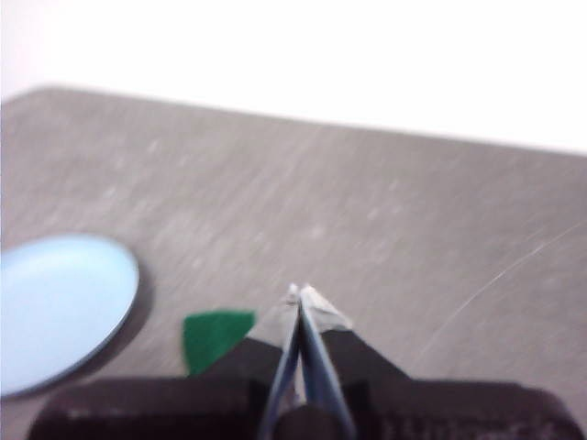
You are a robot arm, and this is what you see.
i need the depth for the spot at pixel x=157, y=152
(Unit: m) 0.710 m
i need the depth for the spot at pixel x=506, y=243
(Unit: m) 0.519 m
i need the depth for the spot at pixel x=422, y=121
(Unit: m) 0.757 m
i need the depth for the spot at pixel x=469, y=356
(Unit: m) 0.389 m
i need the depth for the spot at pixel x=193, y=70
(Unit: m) 0.834 m
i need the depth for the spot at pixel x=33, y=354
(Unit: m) 0.385 m
